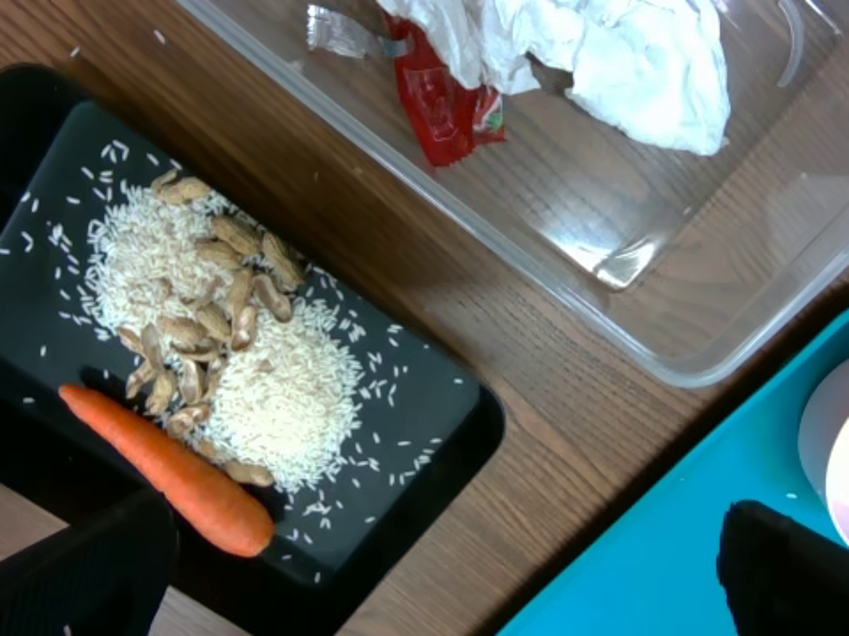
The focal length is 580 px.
Longest side of the carrot located at 229,518 — how long?

0.134 m.

Work out which of the carrot located at 229,518 and the red wrapper located at 453,113 is closer to the camera.

The red wrapper.

